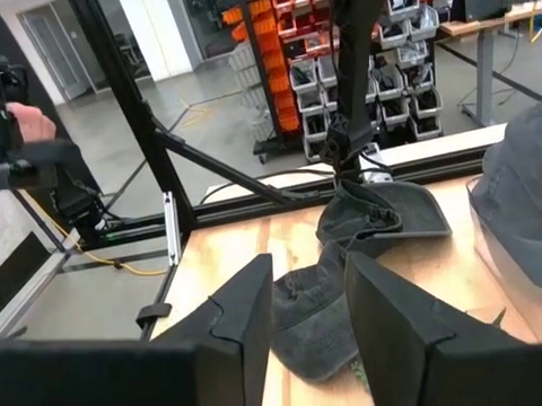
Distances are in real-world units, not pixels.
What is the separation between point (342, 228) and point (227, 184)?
396 mm

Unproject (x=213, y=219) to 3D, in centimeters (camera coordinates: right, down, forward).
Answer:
(-12.6, 3.6, 80.7)

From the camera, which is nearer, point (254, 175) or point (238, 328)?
point (238, 328)

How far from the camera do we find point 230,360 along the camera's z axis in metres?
0.052

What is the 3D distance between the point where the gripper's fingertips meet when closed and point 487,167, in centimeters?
40.5

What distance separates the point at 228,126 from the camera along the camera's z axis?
3.990m

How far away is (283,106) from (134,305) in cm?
179.0

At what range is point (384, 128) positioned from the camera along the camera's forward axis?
2.413 meters

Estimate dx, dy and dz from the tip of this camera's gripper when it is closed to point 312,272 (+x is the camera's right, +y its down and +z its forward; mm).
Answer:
(52, 87, 446)

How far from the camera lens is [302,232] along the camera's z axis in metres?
0.708

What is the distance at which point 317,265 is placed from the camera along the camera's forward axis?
55.1 cm

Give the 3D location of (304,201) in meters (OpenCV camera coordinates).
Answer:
(0.070, -0.003, 0.772)

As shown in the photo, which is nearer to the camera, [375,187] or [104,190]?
[375,187]

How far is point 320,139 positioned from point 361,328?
2474 mm

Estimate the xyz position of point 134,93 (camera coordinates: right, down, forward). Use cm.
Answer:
(-24.5, -19.8, 65.3)

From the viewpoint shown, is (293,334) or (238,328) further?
(293,334)

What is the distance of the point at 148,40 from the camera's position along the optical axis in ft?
18.157

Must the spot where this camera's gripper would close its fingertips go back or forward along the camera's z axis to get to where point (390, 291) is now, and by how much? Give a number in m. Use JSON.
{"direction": "back", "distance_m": 0.033}

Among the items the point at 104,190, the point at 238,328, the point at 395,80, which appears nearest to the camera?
the point at 238,328

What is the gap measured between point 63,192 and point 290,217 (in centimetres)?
48.3

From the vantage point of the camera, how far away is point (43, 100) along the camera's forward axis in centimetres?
272.5

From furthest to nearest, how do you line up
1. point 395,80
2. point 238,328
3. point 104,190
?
point 104,190 → point 395,80 → point 238,328

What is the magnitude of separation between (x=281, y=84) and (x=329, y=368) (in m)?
2.546

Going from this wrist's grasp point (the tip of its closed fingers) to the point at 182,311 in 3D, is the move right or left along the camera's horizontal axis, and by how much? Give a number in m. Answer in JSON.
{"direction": "left", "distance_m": 0.160}

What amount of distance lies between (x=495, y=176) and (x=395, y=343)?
40.8cm

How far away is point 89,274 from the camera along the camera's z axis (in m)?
2.330

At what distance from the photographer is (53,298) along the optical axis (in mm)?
2235
